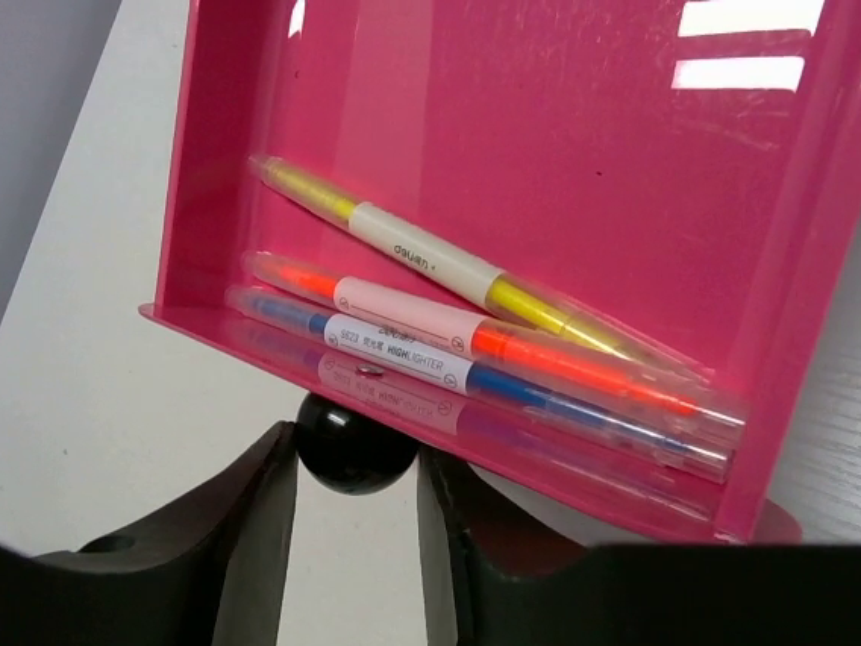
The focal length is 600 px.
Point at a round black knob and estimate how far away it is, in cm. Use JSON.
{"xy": [350, 454], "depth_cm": 13.4}
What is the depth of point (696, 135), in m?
0.117
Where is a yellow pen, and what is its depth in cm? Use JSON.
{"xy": [466, 273], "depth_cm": 14.1}
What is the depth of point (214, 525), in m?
0.084
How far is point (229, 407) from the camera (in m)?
0.366
